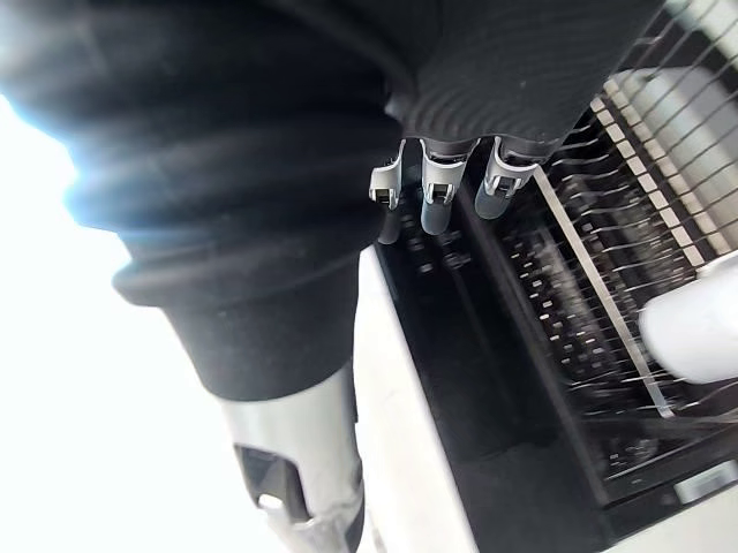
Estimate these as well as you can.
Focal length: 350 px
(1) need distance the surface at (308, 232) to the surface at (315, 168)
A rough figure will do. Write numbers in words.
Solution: One centimetre.
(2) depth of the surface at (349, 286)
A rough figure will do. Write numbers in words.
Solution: Seven centimetres.
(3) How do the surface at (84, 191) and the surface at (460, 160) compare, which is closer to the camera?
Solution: The surface at (84, 191).
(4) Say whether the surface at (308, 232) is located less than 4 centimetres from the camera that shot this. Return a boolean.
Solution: False
